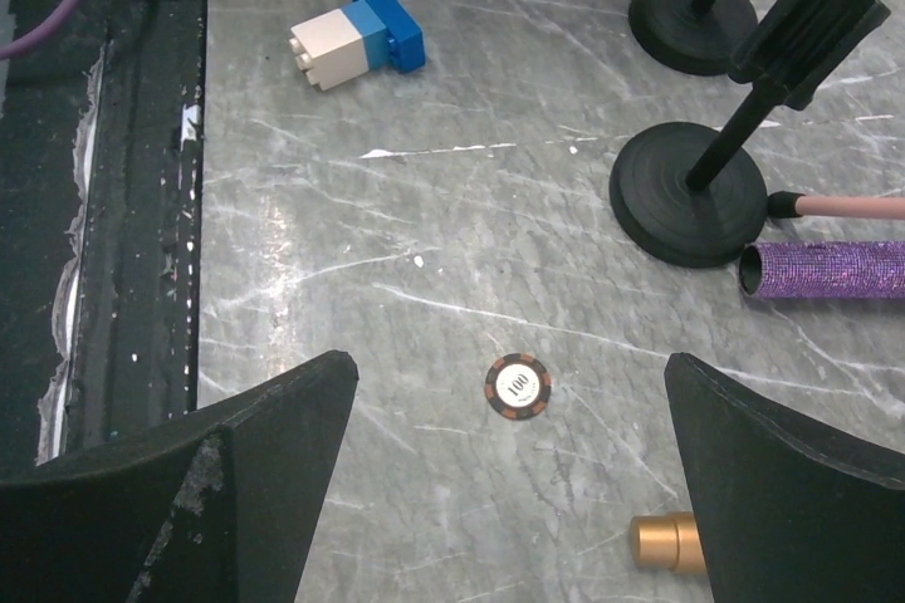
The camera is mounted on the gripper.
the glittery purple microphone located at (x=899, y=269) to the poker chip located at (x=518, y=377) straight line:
26 cm
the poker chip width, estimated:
4 cm
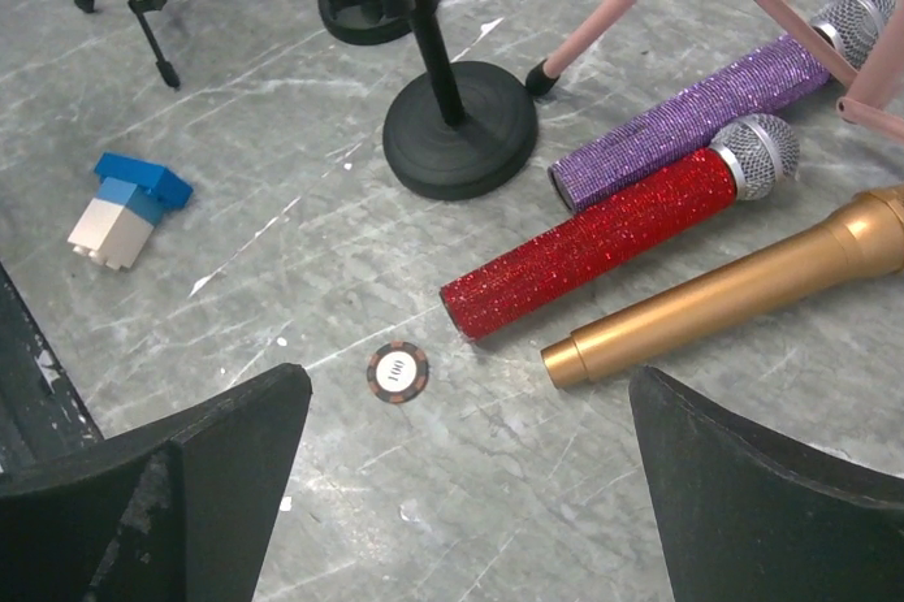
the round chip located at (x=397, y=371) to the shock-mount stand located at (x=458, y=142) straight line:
16 cm
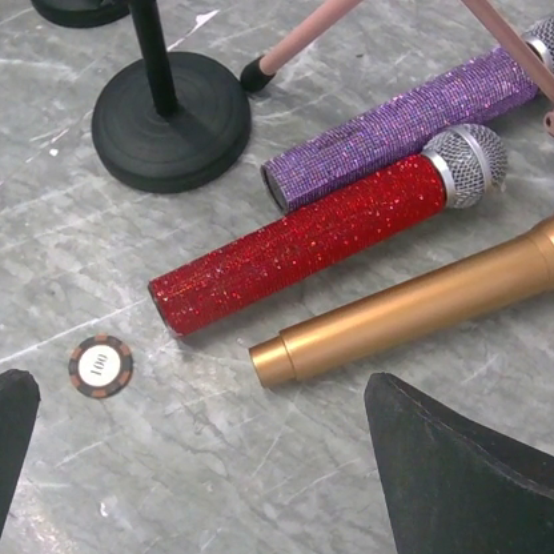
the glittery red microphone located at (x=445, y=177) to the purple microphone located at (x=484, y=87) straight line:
8 cm
